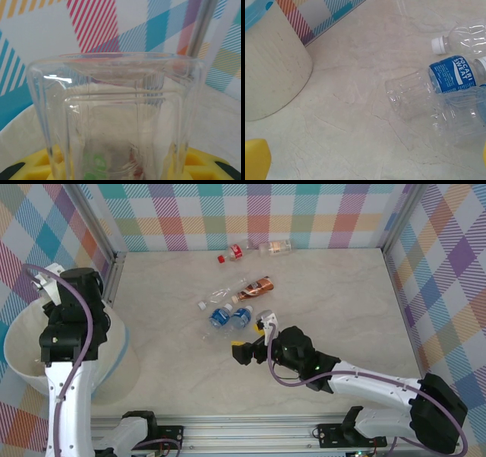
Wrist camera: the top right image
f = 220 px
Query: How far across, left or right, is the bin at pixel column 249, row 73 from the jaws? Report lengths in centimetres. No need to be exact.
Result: Maybe 22 centimetres to the left.
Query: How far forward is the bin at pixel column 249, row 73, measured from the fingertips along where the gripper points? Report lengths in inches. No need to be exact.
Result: Roughly 11 inches.
